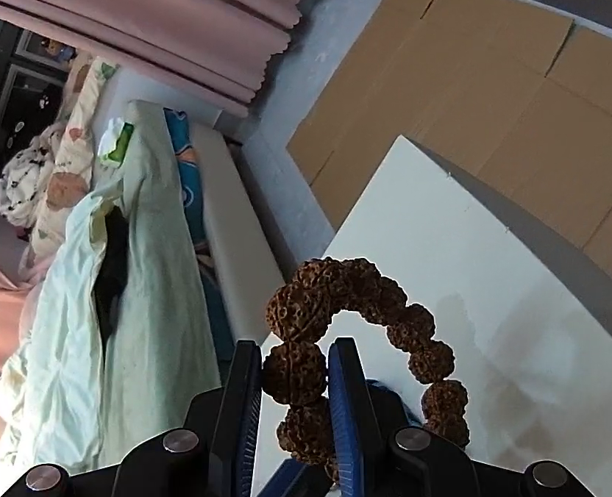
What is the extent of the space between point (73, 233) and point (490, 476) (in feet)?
3.126

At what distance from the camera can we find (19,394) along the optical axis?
137.2 centimetres

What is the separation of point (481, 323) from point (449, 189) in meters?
0.078

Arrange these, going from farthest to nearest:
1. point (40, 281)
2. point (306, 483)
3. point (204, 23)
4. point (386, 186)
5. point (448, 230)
point (40, 281) → point (204, 23) → point (386, 186) → point (448, 230) → point (306, 483)

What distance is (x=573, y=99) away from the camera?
0.628 m

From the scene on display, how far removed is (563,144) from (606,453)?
2.072 feet

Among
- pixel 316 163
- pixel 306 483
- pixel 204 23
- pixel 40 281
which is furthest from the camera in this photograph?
pixel 40 281

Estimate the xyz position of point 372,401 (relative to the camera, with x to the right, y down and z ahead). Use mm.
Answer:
(15, 33, 94)

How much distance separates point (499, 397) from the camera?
186 millimetres

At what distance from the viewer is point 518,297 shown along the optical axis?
0.630 feet

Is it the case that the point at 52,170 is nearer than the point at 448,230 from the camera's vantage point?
No

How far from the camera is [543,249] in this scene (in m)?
0.214

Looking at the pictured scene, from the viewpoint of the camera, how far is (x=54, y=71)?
7.171 ft

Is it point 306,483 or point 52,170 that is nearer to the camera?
point 306,483

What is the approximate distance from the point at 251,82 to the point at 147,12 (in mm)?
466

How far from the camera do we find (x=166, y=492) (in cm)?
6.5

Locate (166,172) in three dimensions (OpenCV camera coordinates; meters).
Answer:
(-0.358, -0.196, 1.120)

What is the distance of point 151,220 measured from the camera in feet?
2.983

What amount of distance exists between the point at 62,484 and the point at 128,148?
1315 mm

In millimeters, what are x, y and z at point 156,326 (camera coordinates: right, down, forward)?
(-234, 123, 678)

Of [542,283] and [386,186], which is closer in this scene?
[542,283]

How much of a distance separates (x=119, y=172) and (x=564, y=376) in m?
1.246

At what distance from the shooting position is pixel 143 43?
135.5cm
